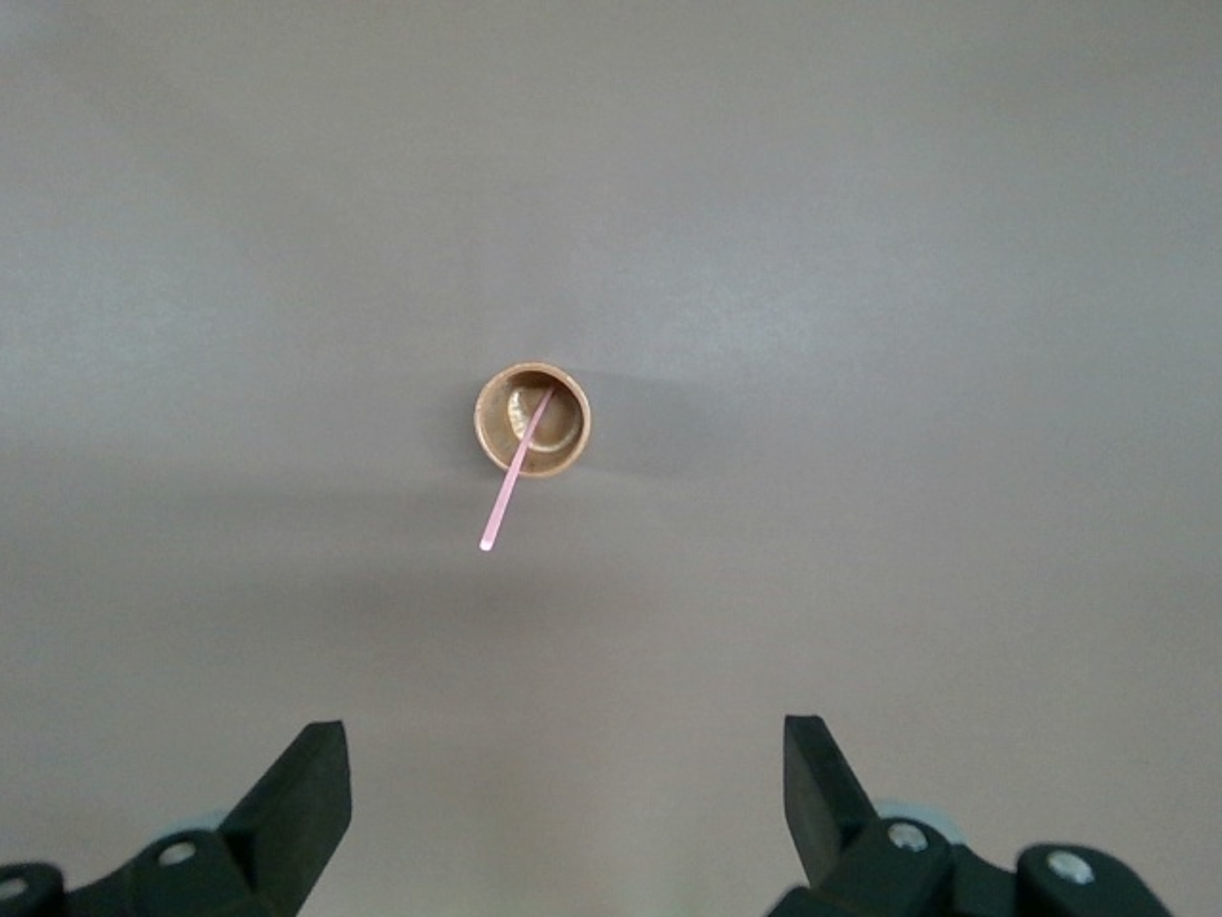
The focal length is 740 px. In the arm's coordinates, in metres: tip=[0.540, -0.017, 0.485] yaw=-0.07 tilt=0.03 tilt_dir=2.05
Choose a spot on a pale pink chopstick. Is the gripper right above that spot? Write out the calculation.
Pale pink chopstick: at (520, 457)
Spot straight below the gripper: (607, 480)
Error right in the picture ≈ -0.061 m
Error up in the picture ≈ 0.030 m
Picture right, in the arm's axes = (cos(yaw), sin(yaw)) = (cos(-0.07), sin(-0.07)) = (0.998, -0.070)
Picture up, in the arm's axes = (-sin(yaw), cos(yaw)) = (0.070, 0.998)
Move = error right × picture right + error up × picture up = -0.061 × (0.998, -0.070) + 0.030 × (0.070, 0.998) = (-0.059, 0.034) m
Target = tip + move = (0.540, -0.017) + (-0.059, 0.034) = (0.481, 0.017) m
Length of the move = √((-0.059)² + 0.034²) = 0.068 m
Lined up (within 0.02 m)? 0.068 ≥ 0.02, so no
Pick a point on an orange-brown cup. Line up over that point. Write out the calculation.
Orange-brown cup: at (493, 419)
Spot straight below the gripper: (607, 480)
Error right in the picture ≈ -0.084 m
Error up in the picture ≈ 0.057 m
Picture right, in the arm's axes = (cos(yaw), sin(yaw)) = (cos(-0.07), sin(-0.07)) = (0.998, -0.070)
Picture up, in the arm's axes = (-sin(yaw), cos(yaw)) = (0.070, 0.998)
Move = error right × picture right + error up × picture up = -0.084 × (0.998, -0.070) + 0.057 × (0.070, 0.998) = (-0.080, 0.063) m
Target = tip + move = (0.540, -0.017) + (-0.080, 0.063) = (0.460, 0.046) m
Length of the move = √((-0.080)² + 0.063²) = 0.102 m
Lined up before the move (within 0.02 m)? 0.102 ≥ 0.02, so no
